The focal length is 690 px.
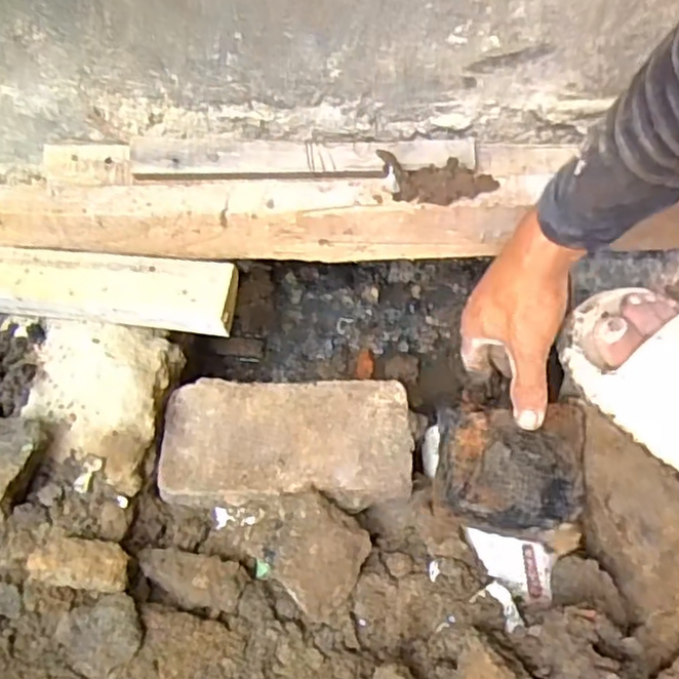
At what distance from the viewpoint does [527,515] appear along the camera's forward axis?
52.5 cm

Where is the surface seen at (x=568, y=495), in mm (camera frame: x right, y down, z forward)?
(180, 123, 546)

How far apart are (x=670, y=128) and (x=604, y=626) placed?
0.335m

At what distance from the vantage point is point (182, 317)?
1.909 ft

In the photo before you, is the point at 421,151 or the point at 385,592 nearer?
the point at 385,592

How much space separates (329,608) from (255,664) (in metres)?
0.068

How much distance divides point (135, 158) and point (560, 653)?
534 mm

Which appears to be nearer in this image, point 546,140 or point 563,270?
point 563,270

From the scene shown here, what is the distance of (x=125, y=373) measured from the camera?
59.5cm

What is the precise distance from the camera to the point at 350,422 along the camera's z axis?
0.603 metres

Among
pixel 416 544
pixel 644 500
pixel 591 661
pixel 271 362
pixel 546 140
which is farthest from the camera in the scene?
pixel 271 362

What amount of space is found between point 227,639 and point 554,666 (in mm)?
238

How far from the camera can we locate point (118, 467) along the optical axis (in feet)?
1.892

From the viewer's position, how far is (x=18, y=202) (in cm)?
61.7

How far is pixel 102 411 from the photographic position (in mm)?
582

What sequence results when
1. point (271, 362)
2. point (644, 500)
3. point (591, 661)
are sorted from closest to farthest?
1. point (591, 661)
2. point (644, 500)
3. point (271, 362)

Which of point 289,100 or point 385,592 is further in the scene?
point 289,100

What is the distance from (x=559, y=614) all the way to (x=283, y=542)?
0.210 m

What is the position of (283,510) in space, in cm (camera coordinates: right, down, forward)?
(-4.5, 13.7, 55.9)

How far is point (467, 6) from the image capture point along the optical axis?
553 mm

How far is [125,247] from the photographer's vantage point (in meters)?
0.637

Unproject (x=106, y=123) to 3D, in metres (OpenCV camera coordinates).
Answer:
(-0.224, -0.207, 0.666)

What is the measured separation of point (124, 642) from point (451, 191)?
1.430ft
